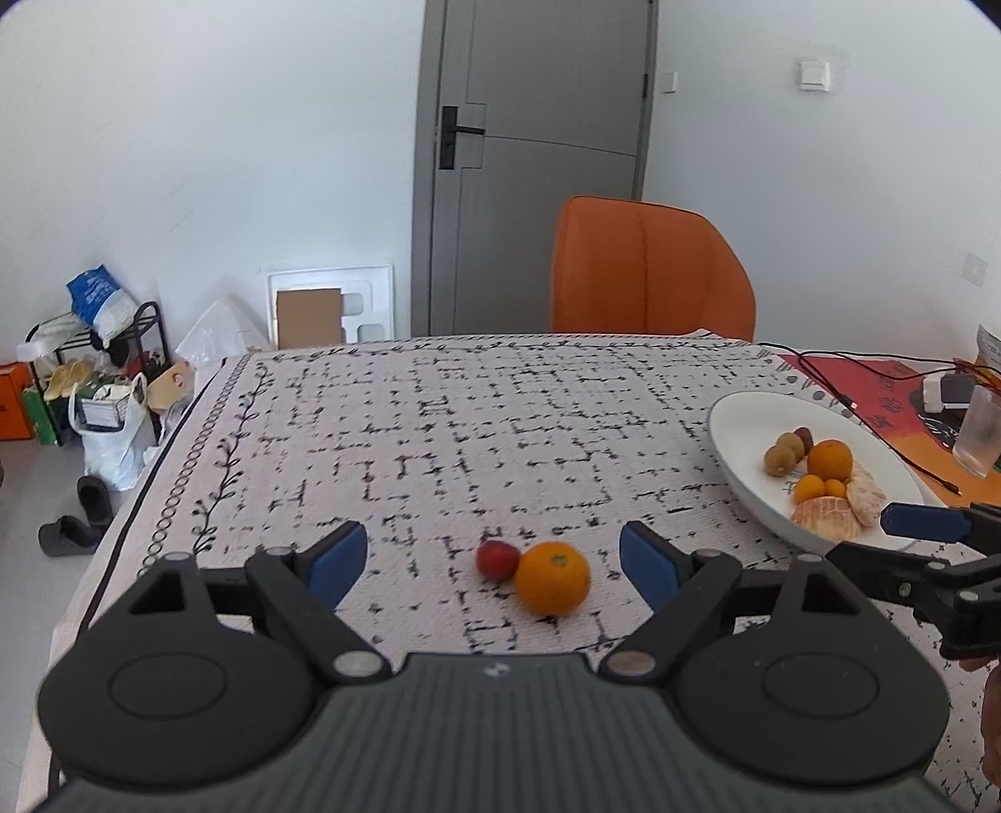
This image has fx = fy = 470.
(1) With the white plate at column 745, row 421 as the fixed target, is the orange at column 554, row 574 moved down or up in the image?
Solution: up
(2) is the rack at column 147, row 317 down or up from the orange at column 554, row 574 in the frame
Solution: up
(3) Which side of the rack at column 147, row 317 is the white plate at column 745, row 421 on in the image, left or right?
Solution: right
(4) If the white plate at column 745, row 421 were picked up and set down at the orange at column 554, row 574, which way would it have moved across the image: left or right?
Solution: left
